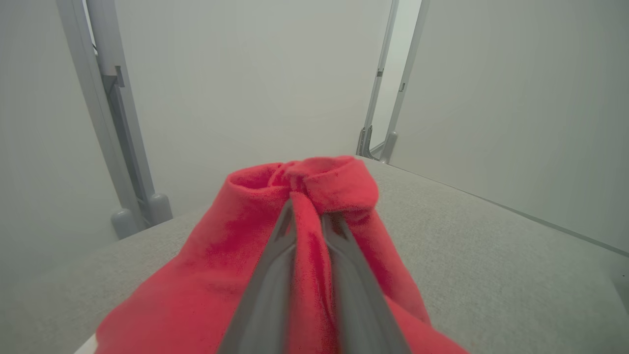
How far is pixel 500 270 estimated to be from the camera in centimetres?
26.6

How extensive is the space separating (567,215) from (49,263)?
1.367m

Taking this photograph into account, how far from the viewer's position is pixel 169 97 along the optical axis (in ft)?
1.525

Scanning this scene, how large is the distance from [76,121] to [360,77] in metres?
0.889

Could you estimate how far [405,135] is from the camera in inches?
41.42

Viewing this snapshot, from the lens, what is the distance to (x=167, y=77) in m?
0.447

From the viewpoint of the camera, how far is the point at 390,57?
1.040 m

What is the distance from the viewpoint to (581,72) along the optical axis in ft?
2.145

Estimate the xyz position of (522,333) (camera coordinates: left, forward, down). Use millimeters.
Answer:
(-183, 203, 127)

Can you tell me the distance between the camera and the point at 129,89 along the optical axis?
0.410 metres

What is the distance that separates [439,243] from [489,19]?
0.872 meters

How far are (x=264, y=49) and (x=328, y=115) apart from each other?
36.4cm

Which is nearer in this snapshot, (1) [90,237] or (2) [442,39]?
(1) [90,237]

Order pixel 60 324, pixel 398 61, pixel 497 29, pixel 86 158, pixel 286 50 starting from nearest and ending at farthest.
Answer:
pixel 60 324
pixel 86 158
pixel 286 50
pixel 497 29
pixel 398 61

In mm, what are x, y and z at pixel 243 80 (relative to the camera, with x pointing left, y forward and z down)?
(170, 572, -258)

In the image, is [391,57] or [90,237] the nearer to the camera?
[90,237]

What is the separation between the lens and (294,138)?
805mm

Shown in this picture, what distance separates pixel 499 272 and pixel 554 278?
0.063 meters

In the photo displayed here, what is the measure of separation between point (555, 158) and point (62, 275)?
1163mm

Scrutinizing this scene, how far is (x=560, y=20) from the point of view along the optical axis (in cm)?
64.5

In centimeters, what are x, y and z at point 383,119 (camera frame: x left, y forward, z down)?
(-33.2, 116.9, -33.9)

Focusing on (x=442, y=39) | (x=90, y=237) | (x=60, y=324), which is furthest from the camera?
(x=442, y=39)

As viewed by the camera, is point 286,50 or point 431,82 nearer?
point 286,50
